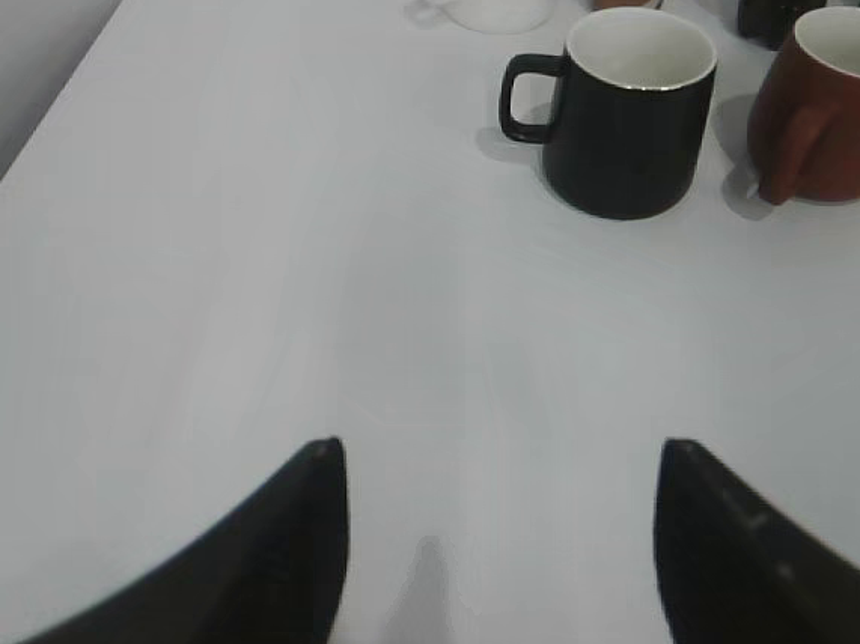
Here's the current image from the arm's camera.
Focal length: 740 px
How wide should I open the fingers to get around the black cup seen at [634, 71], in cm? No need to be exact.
11 centimeters
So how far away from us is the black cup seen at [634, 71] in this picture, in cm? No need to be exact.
44 centimeters
